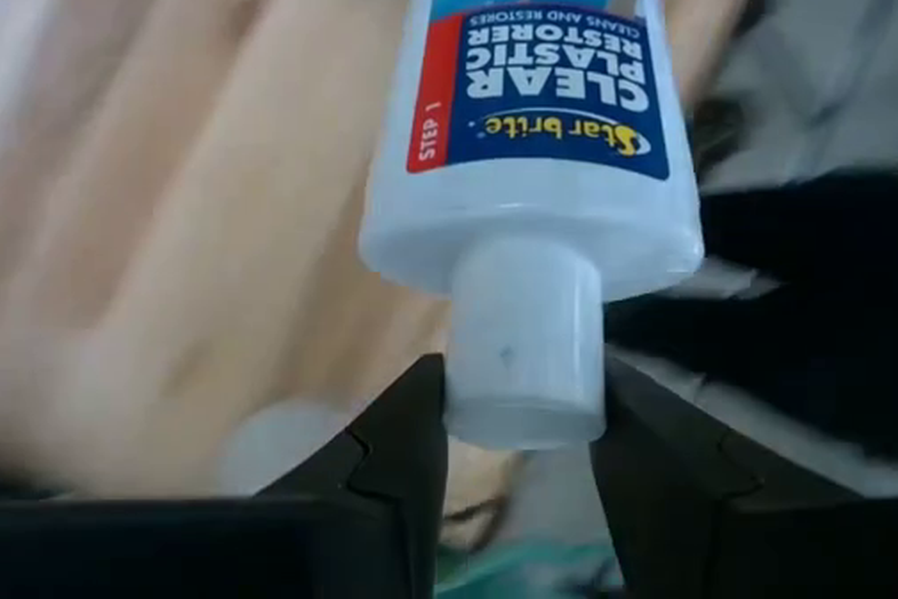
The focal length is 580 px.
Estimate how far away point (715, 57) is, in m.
0.479
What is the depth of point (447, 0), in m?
0.113
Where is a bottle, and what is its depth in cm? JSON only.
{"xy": [530, 215], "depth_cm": 9.2}
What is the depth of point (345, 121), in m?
0.336
